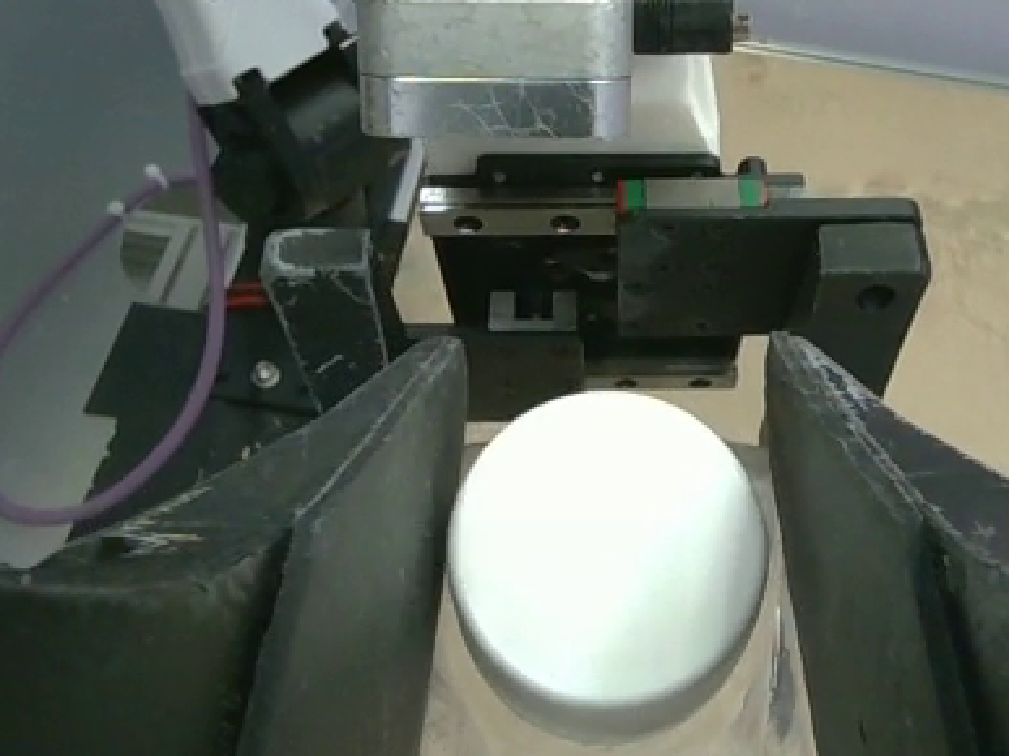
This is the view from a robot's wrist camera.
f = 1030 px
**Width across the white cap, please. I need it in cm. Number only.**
3.8

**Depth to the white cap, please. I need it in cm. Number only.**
12.3

